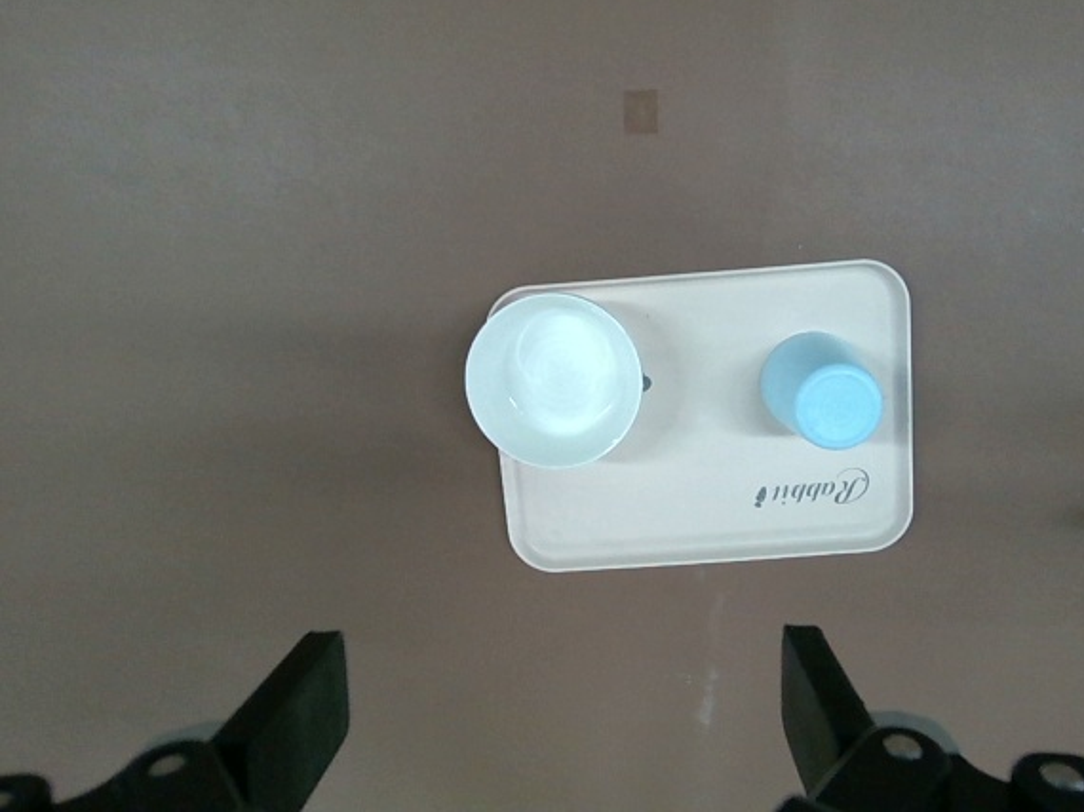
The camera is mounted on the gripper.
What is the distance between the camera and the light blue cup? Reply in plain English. In camera coordinates, the light blue cup has a depth of 18.0 inches.
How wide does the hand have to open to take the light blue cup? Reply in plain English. The breadth of the light blue cup is about 2.5 inches.
